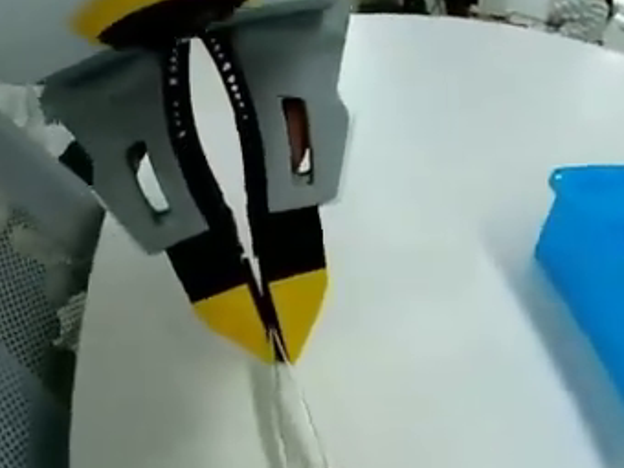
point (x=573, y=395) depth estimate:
13 cm
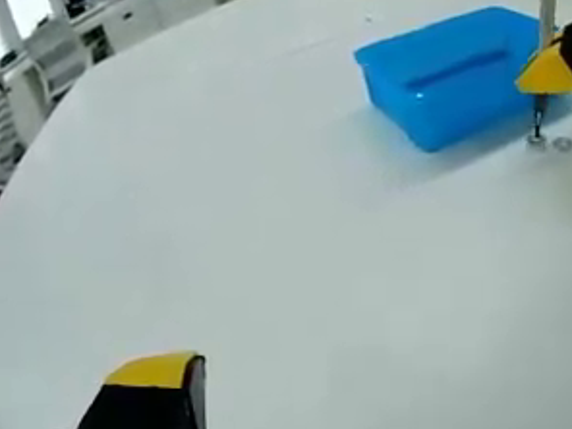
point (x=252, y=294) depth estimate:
26 cm
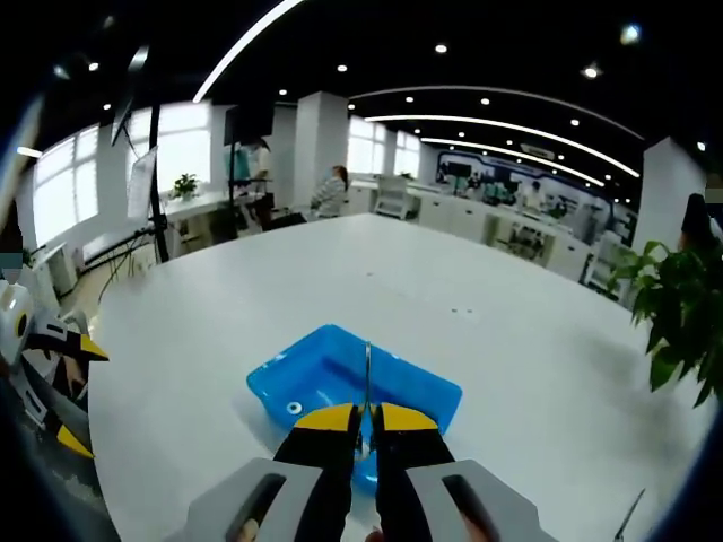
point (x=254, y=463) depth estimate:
5 cm
